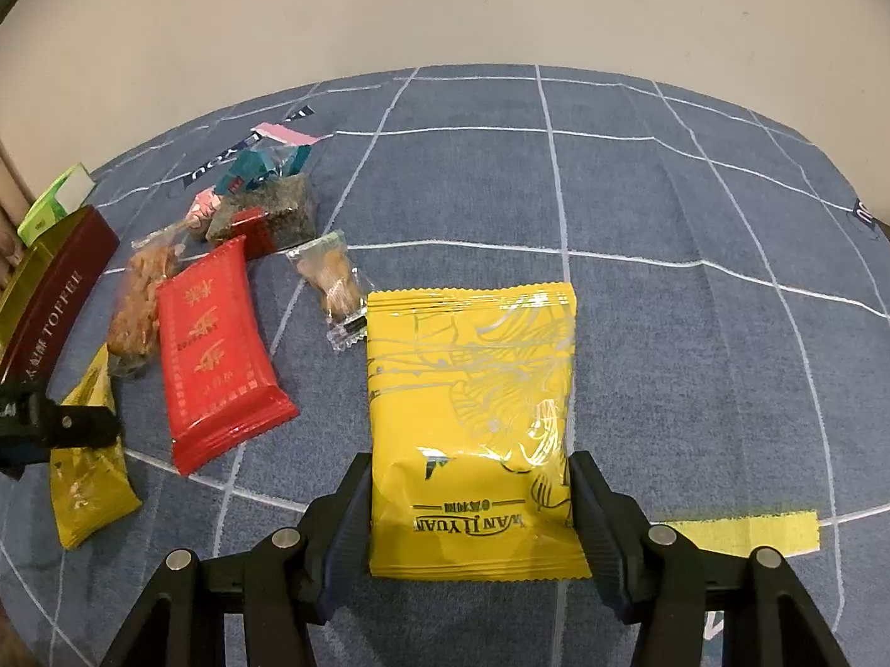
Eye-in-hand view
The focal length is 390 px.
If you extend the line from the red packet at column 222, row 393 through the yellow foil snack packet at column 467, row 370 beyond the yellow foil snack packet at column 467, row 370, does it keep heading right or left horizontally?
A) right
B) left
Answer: A
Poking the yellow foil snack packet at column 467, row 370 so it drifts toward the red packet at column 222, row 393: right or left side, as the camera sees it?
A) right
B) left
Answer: A
